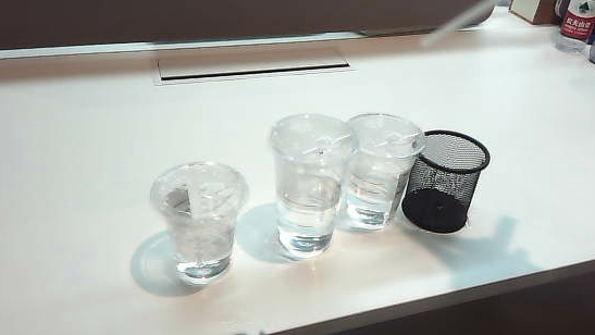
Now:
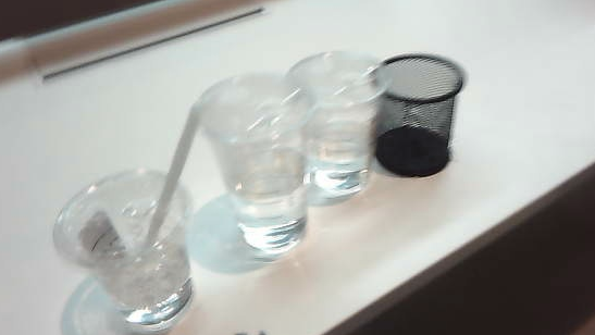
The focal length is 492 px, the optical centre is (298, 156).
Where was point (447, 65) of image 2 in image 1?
[478, 146]
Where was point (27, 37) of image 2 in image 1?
[156, 44]
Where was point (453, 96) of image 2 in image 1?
[476, 172]
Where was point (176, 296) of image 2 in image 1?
[217, 263]
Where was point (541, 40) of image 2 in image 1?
[583, 150]
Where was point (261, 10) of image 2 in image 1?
[347, 65]
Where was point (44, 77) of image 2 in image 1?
[161, 78]
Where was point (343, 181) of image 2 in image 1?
[368, 217]
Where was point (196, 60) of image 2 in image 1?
[282, 93]
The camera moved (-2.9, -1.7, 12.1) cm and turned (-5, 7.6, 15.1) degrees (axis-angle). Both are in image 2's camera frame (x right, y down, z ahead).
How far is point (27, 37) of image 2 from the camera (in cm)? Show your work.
Match in image 1: (156, 44)
Lens distortion: small
Without the rotation = (156, 44) rotated by (5, -7.6, -15.1) degrees = (46, 44)
Shift in x = 46 - 27 = 19 px
Pixels from centre = 46 - 298 = -252 px
Depth = (focal length * move right - pixels from centre * move ahead) / shift = (492 * (-2.9) - (-252) * 12.1) / 19 = (-1426.8 - (-3049.2)) / 19 = 1622.4 / 19 = 85.4 cm
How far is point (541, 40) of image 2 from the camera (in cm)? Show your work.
Match in image 1: (583, 150)
Lens distortion: small
Without the rotation = (583, 150) rotated by (5, -7.6, -15.1) degrees = (489, 47)
Shift in x = 489 - 541 = -52 px
Pixels from centre = 489 - 298 = 191 px
Depth = (focal length * move right - pixels from centre * move ahead) / shift = (492 * (-2.9) - 191 * 12.1) / (-52) = (-1426.8 - 2311.1) / (-52) = -3737.9 / (-52) = 71.9 cm
